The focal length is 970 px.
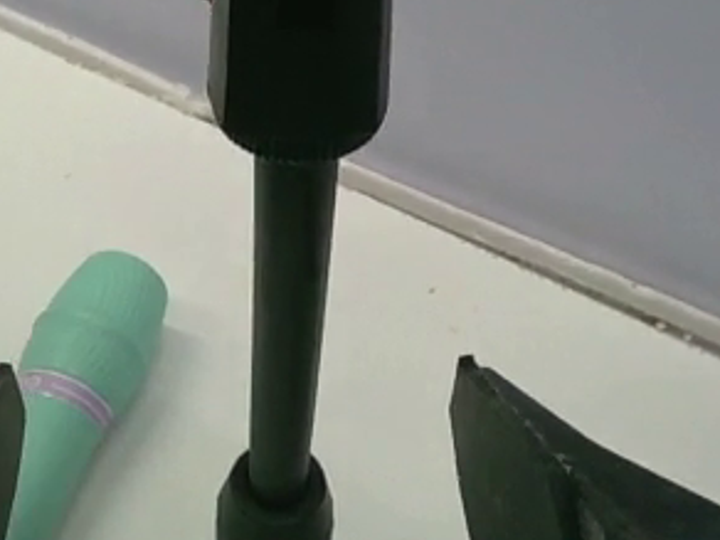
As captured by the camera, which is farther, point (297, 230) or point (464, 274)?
point (464, 274)

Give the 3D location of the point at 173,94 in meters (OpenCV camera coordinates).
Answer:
(-0.099, -0.093, 0.506)

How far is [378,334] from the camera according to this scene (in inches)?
16.02

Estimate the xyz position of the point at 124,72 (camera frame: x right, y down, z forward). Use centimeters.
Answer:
(-12.8, -10.7, 51.5)

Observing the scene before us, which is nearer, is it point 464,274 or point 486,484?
point 486,484

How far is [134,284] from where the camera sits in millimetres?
358

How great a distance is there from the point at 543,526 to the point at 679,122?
32.3 cm

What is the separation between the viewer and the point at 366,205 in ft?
1.510

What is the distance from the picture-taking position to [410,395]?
38.8 cm

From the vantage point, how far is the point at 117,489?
34.4 centimetres

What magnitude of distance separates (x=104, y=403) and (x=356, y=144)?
0.246 meters

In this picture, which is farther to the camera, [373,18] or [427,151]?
[427,151]

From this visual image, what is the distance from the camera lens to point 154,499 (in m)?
0.343

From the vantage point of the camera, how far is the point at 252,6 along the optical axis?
0.100m

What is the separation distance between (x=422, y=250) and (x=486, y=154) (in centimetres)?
5.4

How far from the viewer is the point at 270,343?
148mm

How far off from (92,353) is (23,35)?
271mm

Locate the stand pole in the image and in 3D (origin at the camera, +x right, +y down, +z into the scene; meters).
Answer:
[287,309], at (-0.011, 0.006, 0.142)
